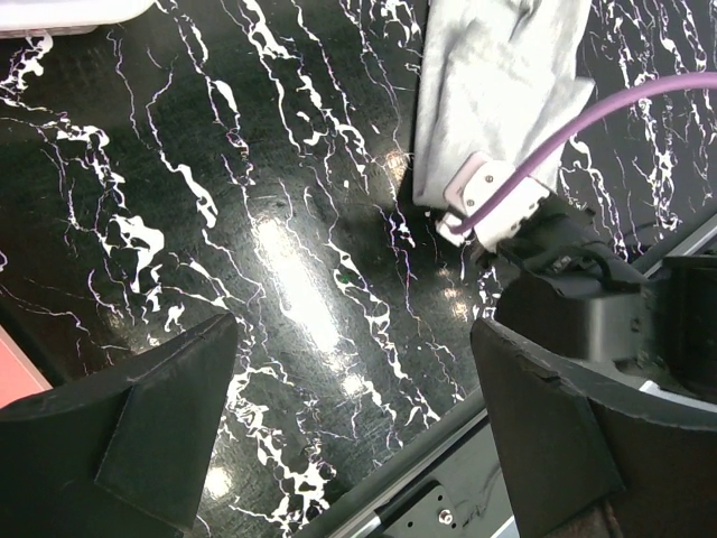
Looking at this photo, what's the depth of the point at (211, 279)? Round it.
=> 35cm or so.
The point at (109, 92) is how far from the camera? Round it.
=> Looks like 31cm.
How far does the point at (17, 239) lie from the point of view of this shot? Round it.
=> I'd say 29cm.
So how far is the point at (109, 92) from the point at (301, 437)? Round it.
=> Estimated: 32cm.
